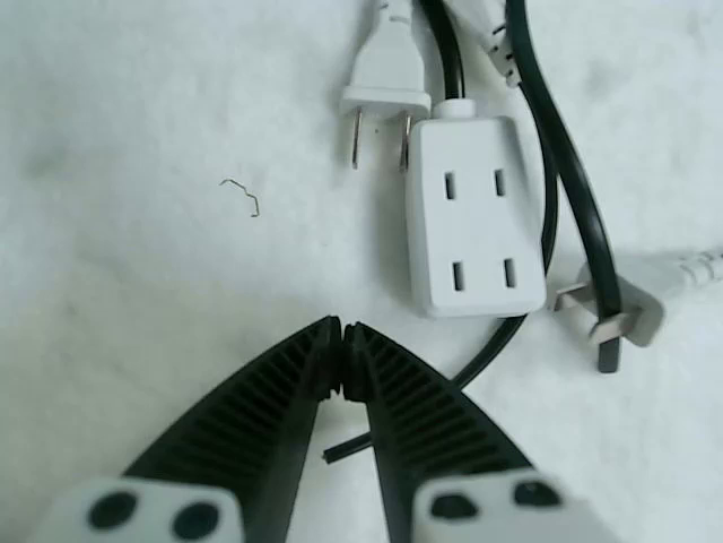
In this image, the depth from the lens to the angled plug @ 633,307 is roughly 127 mm.
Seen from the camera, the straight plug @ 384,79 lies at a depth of 140 mm.
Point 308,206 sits 145 mm from the camera.
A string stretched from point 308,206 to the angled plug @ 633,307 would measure 88 mm.
